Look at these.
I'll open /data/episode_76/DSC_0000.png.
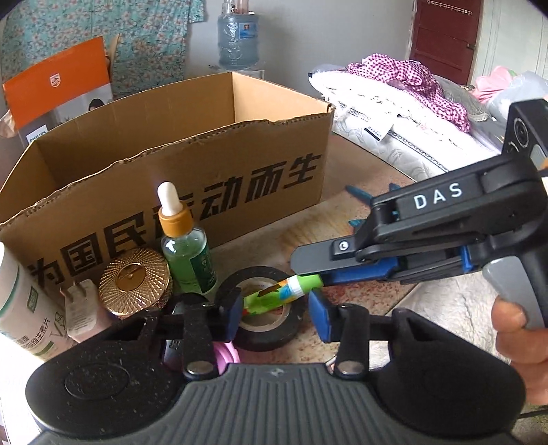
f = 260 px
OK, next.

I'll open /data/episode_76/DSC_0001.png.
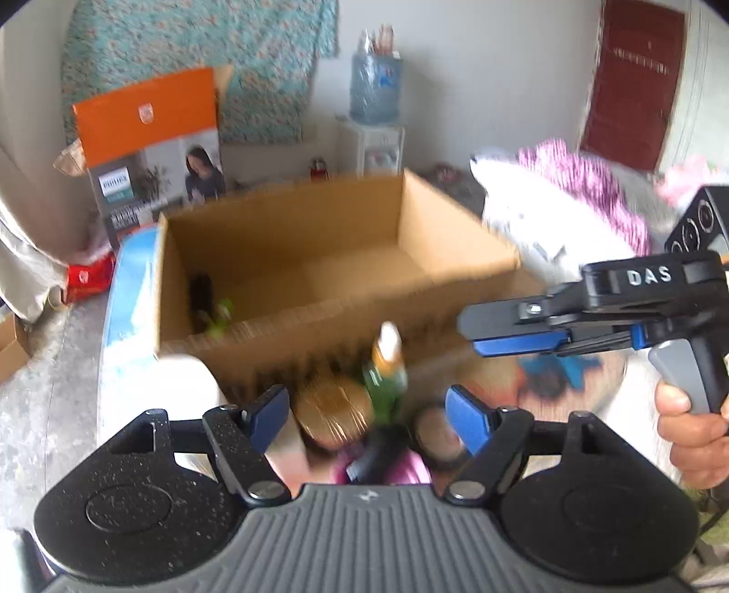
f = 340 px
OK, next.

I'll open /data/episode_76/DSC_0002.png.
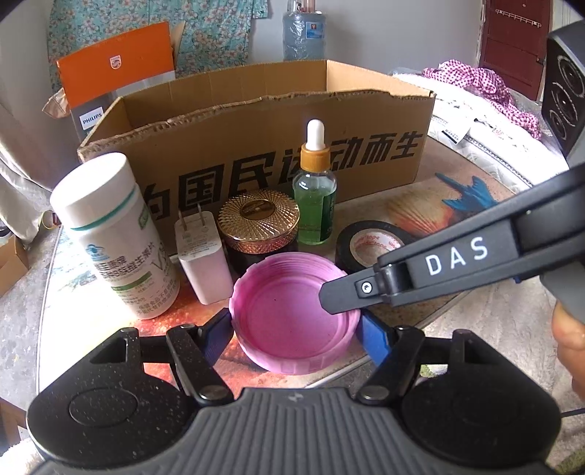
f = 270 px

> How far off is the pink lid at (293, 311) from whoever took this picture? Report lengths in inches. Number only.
6.1
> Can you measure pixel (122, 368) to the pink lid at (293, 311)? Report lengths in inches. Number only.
4.1
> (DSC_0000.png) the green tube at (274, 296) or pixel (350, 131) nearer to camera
green tube at (274, 296)
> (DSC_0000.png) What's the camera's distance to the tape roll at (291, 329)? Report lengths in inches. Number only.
6.8
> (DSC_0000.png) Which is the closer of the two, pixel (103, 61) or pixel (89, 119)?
pixel (89, 119)
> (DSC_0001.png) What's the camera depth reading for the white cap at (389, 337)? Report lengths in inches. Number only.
9.2
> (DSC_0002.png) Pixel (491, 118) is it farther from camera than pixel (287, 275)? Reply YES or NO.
YES.
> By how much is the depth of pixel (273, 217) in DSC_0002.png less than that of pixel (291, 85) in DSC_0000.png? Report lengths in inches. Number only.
66.1
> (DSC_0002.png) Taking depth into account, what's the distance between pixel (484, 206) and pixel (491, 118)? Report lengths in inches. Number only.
11.6
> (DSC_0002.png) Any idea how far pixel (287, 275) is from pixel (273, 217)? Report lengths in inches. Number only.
1.8
